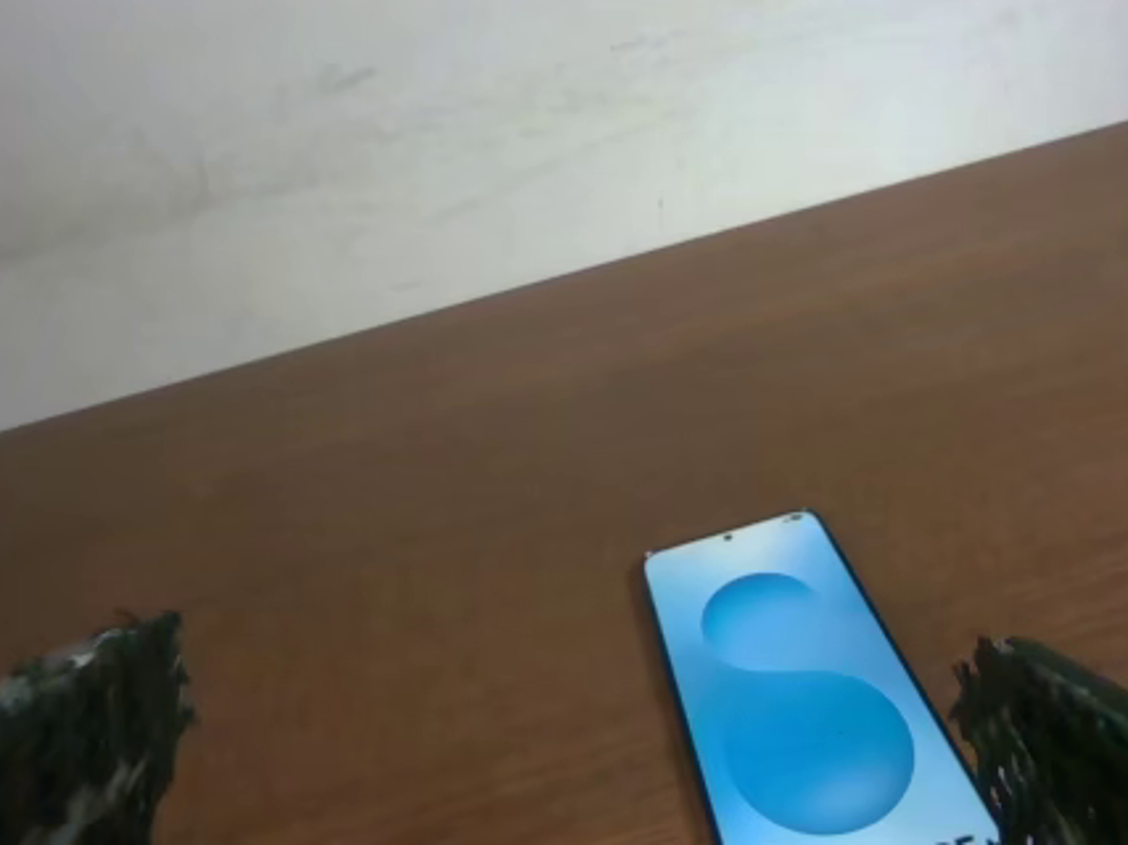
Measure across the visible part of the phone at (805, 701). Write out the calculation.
Physical size ≈ 7.6 cm
Opposite edges: (687, 735), (910, 672)
Size in the image = √((910 - 687)² + (735 - 672)²) = 232 px
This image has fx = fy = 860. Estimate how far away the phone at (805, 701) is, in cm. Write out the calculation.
Distance = focal length · physical size / size in the image = 860 · 7.6 / 232 = 28.2 cm
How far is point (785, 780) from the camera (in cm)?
25.8
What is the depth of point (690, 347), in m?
0.50
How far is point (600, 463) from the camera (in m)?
0.43
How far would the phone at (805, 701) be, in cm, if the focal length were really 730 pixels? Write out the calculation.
Distance = focal length · physical size / size in the image = 730 · 7.6 / 232 = 23.9 cm
